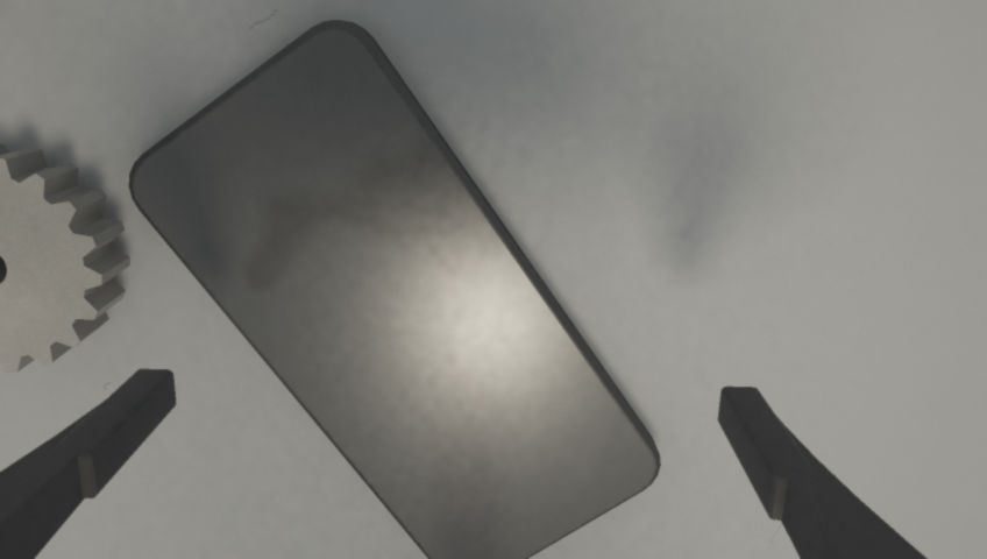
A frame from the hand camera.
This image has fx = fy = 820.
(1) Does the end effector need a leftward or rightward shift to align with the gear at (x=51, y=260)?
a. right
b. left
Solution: b
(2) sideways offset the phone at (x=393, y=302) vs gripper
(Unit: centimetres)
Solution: 1.5 cm to the left
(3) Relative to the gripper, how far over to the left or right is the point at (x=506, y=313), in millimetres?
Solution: 12 mm to the right
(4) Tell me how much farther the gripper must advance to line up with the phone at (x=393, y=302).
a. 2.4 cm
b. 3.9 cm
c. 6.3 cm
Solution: b
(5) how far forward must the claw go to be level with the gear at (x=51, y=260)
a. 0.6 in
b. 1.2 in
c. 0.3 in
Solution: b
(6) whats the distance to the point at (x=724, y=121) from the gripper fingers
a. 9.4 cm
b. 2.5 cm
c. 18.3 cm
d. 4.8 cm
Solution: a
